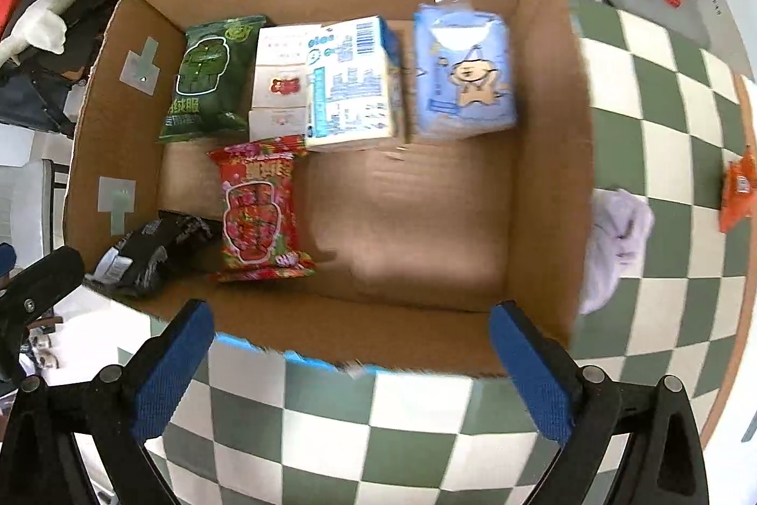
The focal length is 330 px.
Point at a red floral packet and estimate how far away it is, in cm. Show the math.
Location: (261, 241)
Edge pixels: (256, 141), (267, 278)
Apparent span = √((267 - 256)² + (278 - 141)²) = 137 px
True span ≈ 10.7 cm
Depth = focal length · true span / apparent span = 330 · 10.7 / 137 = 25.8 cm
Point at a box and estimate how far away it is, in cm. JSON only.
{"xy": [417, 236], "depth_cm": 24.7}
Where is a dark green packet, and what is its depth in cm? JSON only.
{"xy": [219, 49], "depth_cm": 24.3}
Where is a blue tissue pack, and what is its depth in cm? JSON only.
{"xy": [465, 93], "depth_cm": 21.9}
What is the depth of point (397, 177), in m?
0.253
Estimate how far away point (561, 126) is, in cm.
16.0
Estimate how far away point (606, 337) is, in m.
0.218
